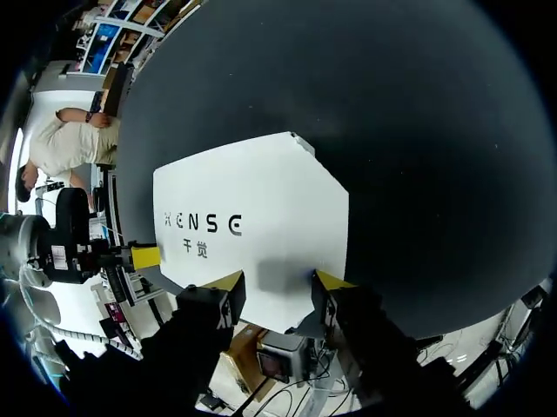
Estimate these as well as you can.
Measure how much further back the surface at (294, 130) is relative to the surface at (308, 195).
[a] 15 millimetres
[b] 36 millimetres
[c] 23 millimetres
[b] 36 millimetres

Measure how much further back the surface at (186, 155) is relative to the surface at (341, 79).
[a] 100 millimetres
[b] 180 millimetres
[a] 100 millimetres

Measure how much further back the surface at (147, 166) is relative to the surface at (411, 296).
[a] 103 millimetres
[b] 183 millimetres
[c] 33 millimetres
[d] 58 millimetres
[b] 183 millimetres

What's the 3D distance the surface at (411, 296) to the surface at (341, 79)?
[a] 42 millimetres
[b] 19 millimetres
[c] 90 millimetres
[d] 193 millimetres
[d] 193 millimetres

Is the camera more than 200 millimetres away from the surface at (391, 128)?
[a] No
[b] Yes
[a] No

